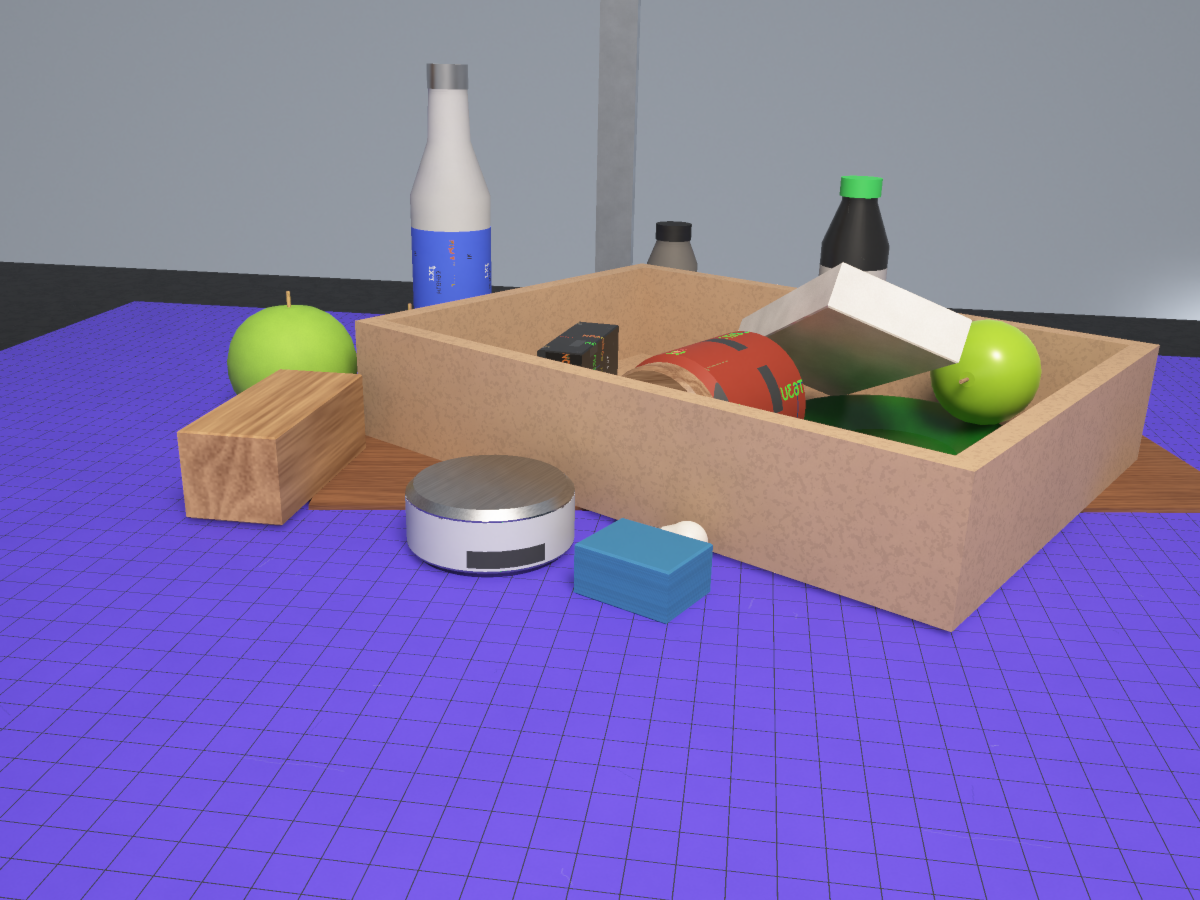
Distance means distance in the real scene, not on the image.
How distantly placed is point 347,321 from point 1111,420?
26.57 inches

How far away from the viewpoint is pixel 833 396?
0.743 meters

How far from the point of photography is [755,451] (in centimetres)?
52.1

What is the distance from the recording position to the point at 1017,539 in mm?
526

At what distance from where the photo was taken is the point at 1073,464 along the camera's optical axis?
577mm

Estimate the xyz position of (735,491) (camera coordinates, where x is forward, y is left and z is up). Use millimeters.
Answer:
(534, -66, -20)

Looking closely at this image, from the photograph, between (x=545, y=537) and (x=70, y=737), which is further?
(x=545, y=537)

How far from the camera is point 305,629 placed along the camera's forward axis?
0.474 meters

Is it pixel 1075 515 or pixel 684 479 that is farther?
pixel 1075 515

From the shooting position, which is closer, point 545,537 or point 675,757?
point 675,757

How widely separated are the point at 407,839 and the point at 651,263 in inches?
25.36

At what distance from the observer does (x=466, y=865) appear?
337mm

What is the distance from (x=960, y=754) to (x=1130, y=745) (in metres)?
0.066

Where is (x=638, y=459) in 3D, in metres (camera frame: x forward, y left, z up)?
(0.568, -0.020, -0.005)

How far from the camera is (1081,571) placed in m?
0.546

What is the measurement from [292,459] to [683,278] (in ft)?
1.306

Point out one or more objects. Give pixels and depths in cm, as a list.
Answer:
- block (643, 569): 48.3 cm

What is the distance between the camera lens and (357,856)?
340 mm
